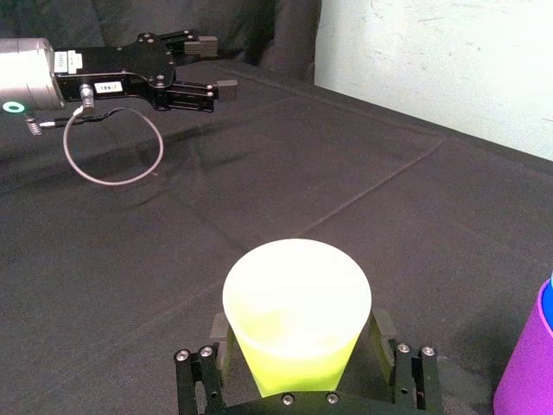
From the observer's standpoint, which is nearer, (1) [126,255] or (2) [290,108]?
(1) [126,255]

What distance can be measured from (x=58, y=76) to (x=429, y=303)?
338 millimetres

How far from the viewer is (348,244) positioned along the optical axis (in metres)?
0.29

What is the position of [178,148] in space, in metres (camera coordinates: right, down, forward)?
(-0.132, -0.084, 0.442)

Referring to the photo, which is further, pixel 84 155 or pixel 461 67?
pixel 461 67

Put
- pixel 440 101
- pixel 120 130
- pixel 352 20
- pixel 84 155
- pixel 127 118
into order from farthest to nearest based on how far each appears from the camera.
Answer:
pixel 352 20, pixel 440 101, pixel 127 118, pixel 120 130, pixel 84 155

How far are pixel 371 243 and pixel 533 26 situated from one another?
0.54m

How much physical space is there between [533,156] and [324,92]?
0.33 metres

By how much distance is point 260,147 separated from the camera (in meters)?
0.44

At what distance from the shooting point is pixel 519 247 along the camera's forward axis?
0.28 metres

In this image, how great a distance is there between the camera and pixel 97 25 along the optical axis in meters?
0.65

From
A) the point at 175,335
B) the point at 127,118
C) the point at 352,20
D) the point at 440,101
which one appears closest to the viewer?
the point at 175,335

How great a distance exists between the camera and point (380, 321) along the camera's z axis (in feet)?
0.54

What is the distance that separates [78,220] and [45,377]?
6.40 inches

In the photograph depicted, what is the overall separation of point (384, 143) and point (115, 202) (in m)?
0.32

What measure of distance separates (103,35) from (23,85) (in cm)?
48.6

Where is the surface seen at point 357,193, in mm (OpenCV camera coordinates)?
(79, -20, 348)

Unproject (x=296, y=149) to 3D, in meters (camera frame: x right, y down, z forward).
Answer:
(0.021, -0.080, 0.429)

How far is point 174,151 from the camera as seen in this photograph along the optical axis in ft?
1.42

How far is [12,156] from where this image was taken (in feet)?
1.44

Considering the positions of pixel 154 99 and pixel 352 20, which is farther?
pixel 352 20

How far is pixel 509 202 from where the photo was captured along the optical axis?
327mm

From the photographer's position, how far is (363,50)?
0.82 metres
